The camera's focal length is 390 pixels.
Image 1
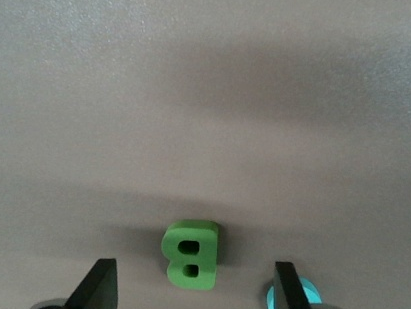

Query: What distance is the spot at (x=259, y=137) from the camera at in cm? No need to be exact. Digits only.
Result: 17
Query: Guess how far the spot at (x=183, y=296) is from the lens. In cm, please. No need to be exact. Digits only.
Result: 19
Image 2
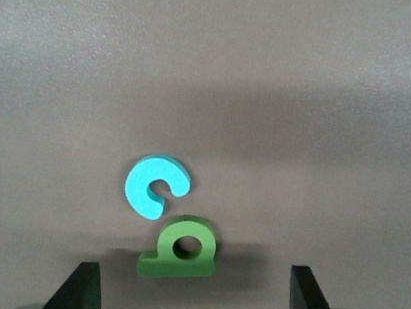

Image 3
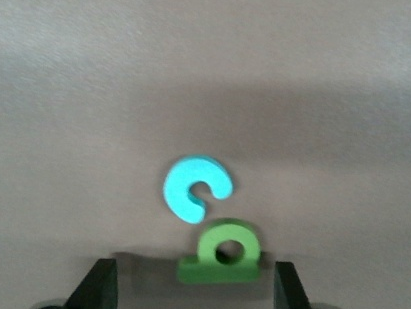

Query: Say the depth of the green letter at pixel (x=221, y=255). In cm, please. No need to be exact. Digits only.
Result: 16
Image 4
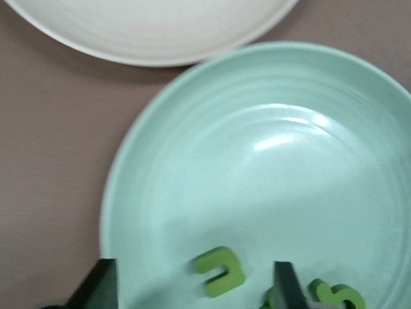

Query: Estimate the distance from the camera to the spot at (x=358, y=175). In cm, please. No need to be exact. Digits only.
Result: 22
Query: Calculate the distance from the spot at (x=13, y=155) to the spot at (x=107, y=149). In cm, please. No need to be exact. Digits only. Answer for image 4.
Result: 5
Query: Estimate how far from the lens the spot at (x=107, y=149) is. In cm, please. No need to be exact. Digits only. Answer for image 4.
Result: 21
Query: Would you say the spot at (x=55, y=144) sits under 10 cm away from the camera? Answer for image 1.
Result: no
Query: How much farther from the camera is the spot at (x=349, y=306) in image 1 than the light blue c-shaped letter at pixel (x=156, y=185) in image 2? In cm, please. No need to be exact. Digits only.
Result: 3
